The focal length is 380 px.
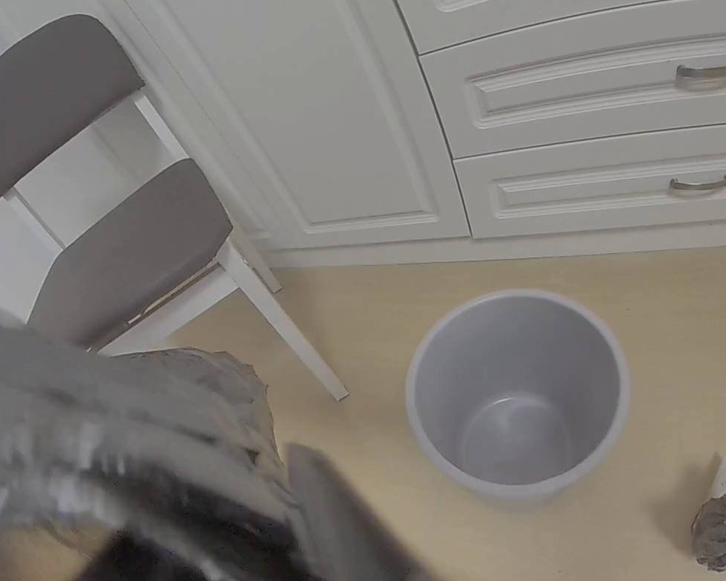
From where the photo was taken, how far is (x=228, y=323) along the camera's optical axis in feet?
3.184

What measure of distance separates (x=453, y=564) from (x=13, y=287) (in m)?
1.099

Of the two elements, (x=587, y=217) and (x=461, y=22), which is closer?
(x=461, y=22)

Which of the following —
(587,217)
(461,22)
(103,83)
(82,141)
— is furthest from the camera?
(82,141)

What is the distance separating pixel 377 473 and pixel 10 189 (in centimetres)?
86.5

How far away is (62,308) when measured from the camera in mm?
435

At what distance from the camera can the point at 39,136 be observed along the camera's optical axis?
49.0cm

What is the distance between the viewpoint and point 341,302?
2.922 ft

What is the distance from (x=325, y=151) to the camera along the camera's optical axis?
2.197 feet

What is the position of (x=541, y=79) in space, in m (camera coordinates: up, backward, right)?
(0.274, -0.484, 0.260)

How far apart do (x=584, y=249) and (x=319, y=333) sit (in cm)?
55.8

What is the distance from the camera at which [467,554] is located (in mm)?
504

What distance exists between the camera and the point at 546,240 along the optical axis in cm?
72.4

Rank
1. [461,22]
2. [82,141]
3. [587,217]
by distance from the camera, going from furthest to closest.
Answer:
[82,141] > [587,217] > [461,22]

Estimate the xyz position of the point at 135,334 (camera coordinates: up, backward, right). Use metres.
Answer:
(-0.062, -0.431, -0.283)

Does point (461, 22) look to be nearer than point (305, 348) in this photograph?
Yes

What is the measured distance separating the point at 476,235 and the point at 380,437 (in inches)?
16.08

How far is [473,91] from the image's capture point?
1.716 feet

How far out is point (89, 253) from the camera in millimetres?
528

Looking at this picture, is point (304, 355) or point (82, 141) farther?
point (82, 141)

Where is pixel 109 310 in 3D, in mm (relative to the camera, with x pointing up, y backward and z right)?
(-30, -392, -298)

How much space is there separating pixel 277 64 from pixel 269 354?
60.5 cm

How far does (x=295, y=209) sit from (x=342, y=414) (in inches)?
17.03
